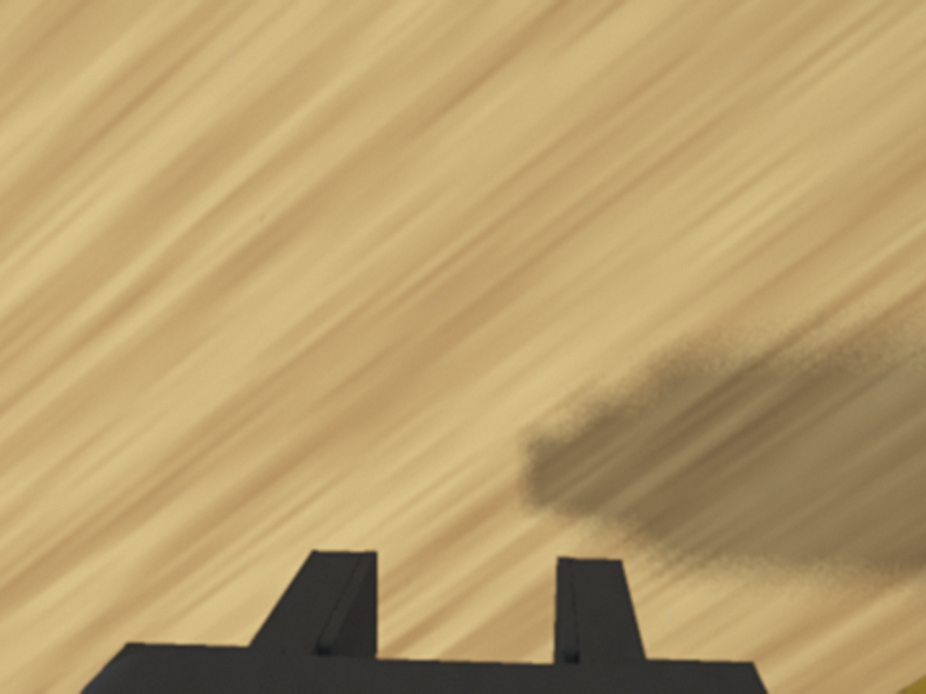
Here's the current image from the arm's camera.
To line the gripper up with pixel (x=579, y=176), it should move 2.1 cm to the right and 7.3 cm up.
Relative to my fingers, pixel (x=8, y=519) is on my left.
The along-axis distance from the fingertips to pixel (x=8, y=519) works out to 6.5 cm.
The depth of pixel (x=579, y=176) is 17.7 cm.
